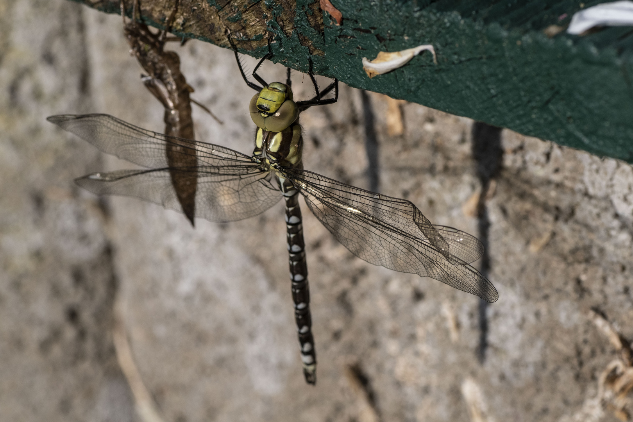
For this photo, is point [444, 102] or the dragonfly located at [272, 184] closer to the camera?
point [444, 102]
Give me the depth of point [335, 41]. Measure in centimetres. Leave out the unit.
10.2
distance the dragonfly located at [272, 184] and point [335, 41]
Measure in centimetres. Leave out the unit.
5.0
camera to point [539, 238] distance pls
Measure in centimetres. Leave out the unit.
13.3
